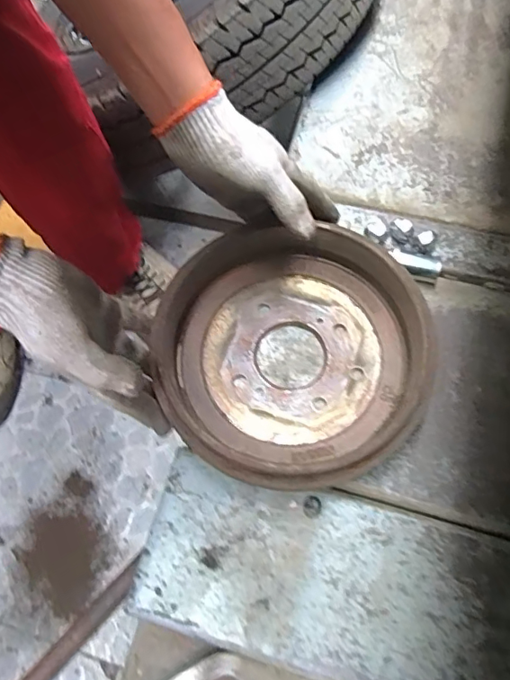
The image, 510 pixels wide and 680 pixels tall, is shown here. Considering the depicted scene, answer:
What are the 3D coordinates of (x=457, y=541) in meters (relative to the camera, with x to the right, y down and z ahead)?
(0.174, 0.172, 0.452)

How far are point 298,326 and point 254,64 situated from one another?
307 millimetres

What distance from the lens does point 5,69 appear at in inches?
15.93

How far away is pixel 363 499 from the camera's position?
0.470 metres

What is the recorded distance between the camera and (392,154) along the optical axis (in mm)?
607

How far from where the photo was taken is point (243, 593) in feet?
1.468

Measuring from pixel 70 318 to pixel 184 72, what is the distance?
0.683 feet

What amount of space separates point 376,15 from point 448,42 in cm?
10.8

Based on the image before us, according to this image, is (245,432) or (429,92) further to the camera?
(429,92)

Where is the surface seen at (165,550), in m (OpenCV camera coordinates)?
(-0.079, 0.184, 0.463)

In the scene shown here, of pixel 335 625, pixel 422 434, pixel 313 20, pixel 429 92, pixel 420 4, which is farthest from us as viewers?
pixel 420 4

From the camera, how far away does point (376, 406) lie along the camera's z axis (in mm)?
495

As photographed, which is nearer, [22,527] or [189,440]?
[189,440]

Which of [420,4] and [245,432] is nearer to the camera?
[245,432]

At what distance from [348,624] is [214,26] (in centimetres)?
59.2

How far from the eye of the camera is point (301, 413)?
0.497 meters

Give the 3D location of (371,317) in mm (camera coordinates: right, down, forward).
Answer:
(120, -24, 528)

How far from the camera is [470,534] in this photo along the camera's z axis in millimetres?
453

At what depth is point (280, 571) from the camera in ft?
1.484

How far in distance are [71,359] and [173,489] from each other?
6.73 inches

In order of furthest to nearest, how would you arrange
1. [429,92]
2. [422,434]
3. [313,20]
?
[429,92] > [313,20] > [422,434]

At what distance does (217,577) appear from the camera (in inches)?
17.85

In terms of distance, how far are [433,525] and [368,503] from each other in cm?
5.7
